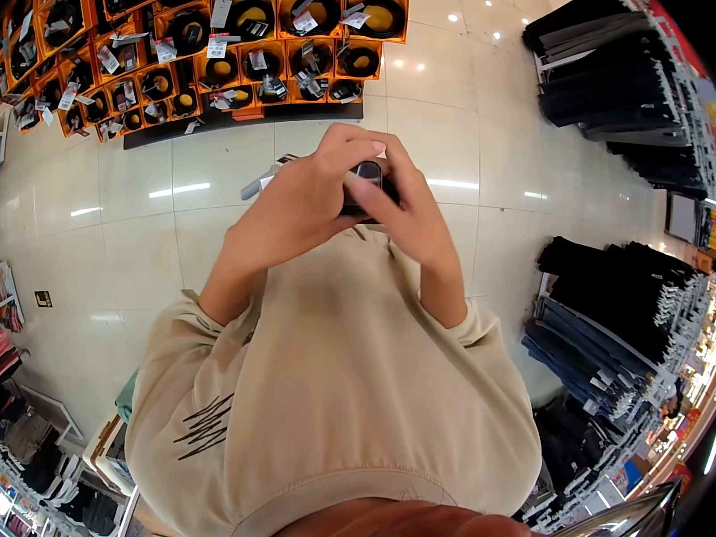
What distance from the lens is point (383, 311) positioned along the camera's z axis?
361 millimetres

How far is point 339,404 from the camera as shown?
20.3cm

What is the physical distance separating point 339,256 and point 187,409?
320 mm

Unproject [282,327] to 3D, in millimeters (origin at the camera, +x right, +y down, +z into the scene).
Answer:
(-80, 63, 284)

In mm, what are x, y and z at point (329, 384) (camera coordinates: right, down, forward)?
(-23, 99, 222)

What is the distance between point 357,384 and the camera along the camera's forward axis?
228mm

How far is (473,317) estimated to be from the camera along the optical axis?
1.261ft

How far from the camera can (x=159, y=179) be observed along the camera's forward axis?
1.240 metres

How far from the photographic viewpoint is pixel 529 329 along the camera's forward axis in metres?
1.686

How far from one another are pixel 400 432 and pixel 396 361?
0.289 ft

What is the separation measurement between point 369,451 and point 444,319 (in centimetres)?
21.0

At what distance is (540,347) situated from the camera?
1522mm

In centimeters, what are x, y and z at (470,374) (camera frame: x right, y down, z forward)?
(13.2, 11.9, 28.2)

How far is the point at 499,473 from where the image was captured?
175 millimetres

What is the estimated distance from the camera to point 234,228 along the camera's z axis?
23.3 centimetres
